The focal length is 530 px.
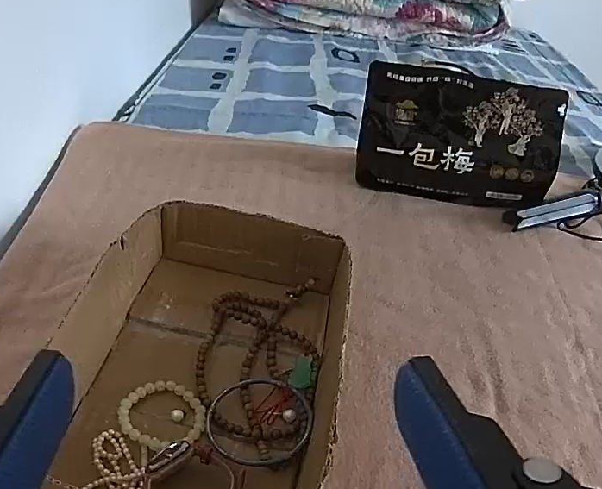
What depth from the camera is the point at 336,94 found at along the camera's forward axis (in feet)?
2.75

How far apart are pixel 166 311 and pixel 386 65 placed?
0.33m

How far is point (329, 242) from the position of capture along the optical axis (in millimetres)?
428

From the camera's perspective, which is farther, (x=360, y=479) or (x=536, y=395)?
(x=536, y=395)

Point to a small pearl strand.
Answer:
(115, 468)

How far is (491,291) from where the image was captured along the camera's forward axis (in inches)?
19.25

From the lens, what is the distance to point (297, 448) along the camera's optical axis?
0.33 meters

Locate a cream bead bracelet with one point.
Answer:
(159, 412)

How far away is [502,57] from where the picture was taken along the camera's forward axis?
1232 millimetres

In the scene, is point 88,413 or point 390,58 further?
point 390,58

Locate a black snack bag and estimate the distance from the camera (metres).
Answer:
(465, 139), 0.567 metres

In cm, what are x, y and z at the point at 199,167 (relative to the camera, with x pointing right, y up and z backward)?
(-11.6, 8.9, -60.4)

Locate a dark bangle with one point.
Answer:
(259,422)

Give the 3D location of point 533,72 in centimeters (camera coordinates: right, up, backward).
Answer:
(58.1, 41.0, -117.2)

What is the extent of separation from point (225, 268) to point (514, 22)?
1.55m

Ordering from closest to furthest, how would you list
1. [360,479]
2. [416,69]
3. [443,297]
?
[360,479] < [443,297] < [416,69]

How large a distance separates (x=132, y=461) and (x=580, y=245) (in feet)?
1.74

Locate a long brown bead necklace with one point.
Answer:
(252, 333)

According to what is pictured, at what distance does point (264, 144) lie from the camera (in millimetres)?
649

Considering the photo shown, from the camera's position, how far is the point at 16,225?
0.50m

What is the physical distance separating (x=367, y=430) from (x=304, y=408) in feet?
0.16

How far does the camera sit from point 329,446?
280 mm
